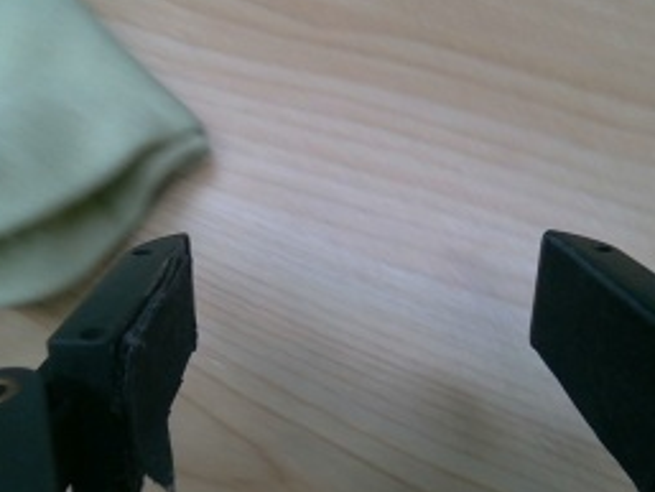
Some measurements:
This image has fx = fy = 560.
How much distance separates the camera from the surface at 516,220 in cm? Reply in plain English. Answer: I'd say 13.9 cm.
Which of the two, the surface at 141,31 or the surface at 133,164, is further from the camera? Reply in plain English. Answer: It would be the surface at 141,31.
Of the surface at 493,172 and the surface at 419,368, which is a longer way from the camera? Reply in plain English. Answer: The surface at 493,172 lies farther out.
